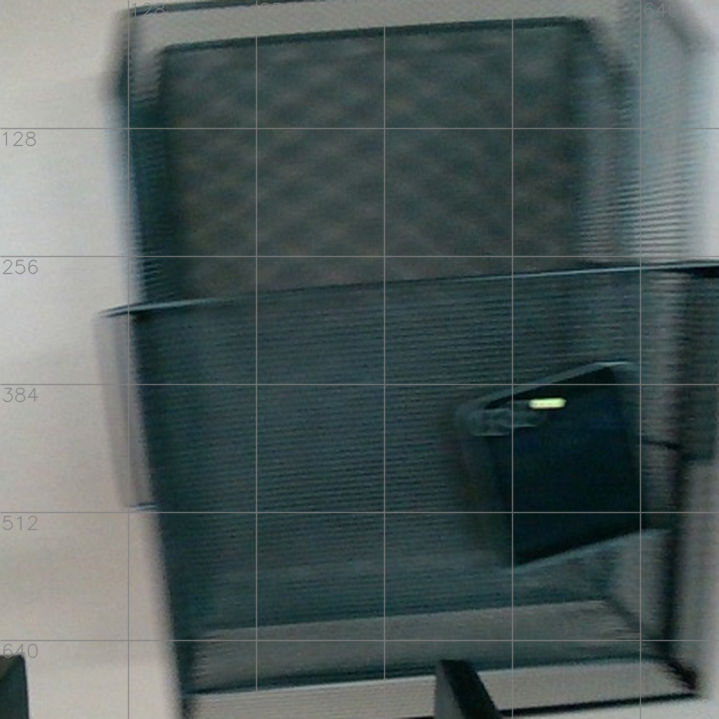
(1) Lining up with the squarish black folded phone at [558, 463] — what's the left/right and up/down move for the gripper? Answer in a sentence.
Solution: Jog 132 millimetres right and 26 millimetres up.
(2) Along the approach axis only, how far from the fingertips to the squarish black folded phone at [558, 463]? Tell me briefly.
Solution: Still 142 millimetres.
